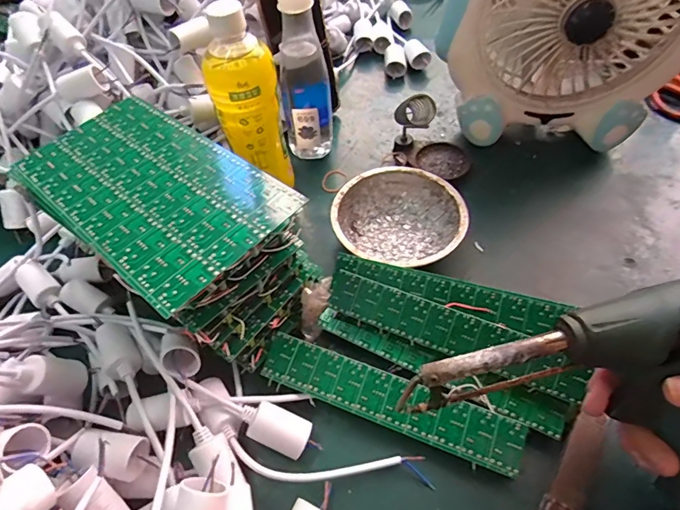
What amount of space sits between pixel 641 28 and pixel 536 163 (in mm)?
148

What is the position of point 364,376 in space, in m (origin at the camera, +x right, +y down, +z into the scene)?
(0.019, 0.098, 0.347)

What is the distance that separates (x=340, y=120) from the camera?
1.849 ft

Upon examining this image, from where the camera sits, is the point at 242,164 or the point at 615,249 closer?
the point at 242,164

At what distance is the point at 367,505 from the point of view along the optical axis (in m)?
0.31

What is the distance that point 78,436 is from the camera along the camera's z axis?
0.943 feet

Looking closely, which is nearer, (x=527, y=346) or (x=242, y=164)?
(x=527, y=346)

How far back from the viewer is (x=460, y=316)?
350 mm

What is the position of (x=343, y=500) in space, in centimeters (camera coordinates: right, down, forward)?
(0.2, 18.0, 31.2)

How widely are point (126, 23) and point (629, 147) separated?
0.59m

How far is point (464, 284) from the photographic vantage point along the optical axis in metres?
0.37

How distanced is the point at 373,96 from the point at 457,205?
254 millimetres

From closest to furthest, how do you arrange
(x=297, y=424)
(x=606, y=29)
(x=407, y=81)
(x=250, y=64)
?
1. (x=297, y=424)
2. (x=250, y=64)
3. (x=606, y=29)
4. (x=407, y=81)

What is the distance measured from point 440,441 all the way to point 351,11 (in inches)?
25.43

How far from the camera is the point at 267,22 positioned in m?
0.47

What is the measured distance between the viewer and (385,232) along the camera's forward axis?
0.45m

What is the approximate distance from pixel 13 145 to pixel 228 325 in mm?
366

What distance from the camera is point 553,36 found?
1.400ft

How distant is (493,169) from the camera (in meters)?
0.49

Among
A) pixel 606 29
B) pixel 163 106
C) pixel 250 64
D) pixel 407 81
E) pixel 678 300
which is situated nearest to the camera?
pixel 678 300

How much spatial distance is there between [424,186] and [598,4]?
0.692ft

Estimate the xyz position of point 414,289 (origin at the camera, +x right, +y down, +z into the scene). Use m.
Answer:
(0.065, 0.030, 0.378)

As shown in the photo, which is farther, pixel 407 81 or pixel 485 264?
pixel 407 81
